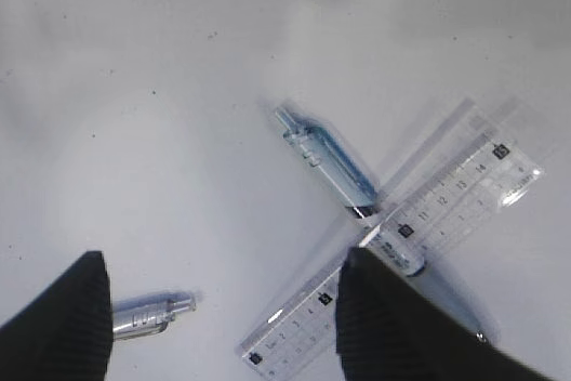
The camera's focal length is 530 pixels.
> How far across, left or right, is the grey pen located at 313,141 from the jaws? No need to be exact. Reply in plain English.
Seen from the wrist camera, the grey pen located at 313,141 is offset from the fingertips by 4cm right.
> How far forward is the grey pen located at 313,141, measured from the fingertips along where the gripper points? No need to be exact. Reply in plain English.
The remaining forward travel before the fingers are even with the grey pen located at 313,141 is 11cm.
> Fingertips to the ruler located at 488,173, what's the distance? No need to be exact. Reply in plain English.
The gap between the jaw tips and the ruler located at 488,173 is about 16cm.
